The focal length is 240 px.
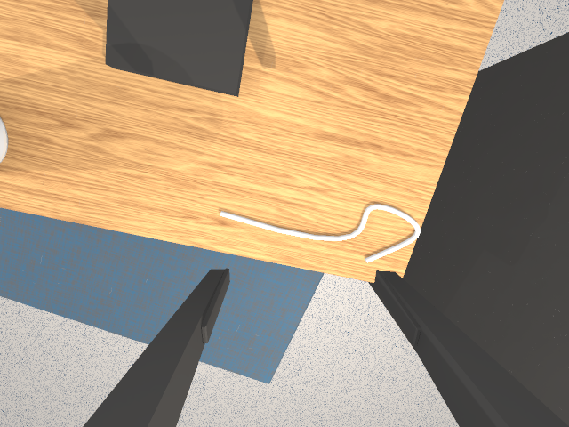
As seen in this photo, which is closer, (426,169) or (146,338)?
(426,169)

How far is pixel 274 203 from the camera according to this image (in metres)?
0.225

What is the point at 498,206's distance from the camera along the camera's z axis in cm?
43.8

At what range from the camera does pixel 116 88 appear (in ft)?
0.661

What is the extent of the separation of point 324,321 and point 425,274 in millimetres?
717

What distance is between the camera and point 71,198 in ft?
0.730

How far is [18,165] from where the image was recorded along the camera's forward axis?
21.5 centimetres

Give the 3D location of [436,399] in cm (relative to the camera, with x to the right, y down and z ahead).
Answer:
(79.4, 97.0, 125.5)

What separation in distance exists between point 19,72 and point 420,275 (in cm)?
69.2

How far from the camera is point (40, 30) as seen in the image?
0.191 m

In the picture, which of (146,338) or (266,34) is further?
(146,338)

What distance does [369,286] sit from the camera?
43.35 inches

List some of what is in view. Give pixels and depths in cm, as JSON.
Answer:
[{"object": "tile", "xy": [180, 40], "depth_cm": 18.5}]

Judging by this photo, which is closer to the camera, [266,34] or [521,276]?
[266,34]

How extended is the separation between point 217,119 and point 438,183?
612 millimetres

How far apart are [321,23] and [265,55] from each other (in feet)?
0.166

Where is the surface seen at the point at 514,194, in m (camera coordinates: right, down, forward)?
(0.399, -0.033, 0.418)

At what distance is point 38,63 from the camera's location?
19.7 cm
